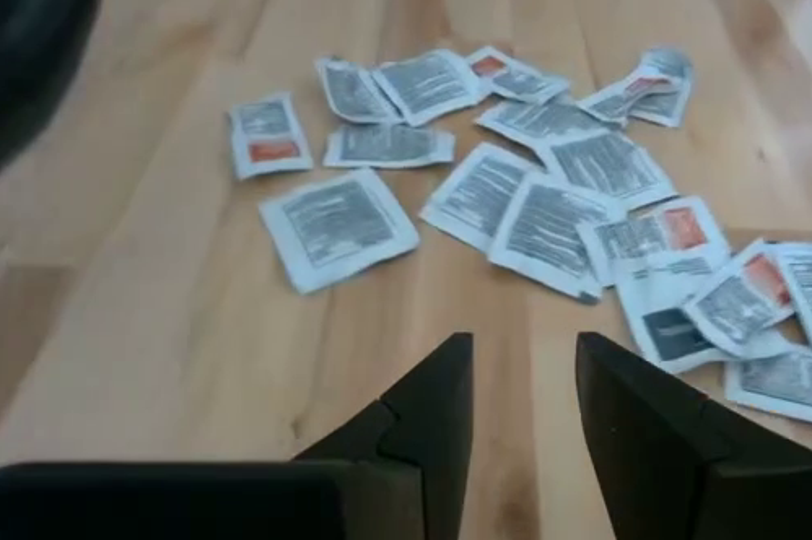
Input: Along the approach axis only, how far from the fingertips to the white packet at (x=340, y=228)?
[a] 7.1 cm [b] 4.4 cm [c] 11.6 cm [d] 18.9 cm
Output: c
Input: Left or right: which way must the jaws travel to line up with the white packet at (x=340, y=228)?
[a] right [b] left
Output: b
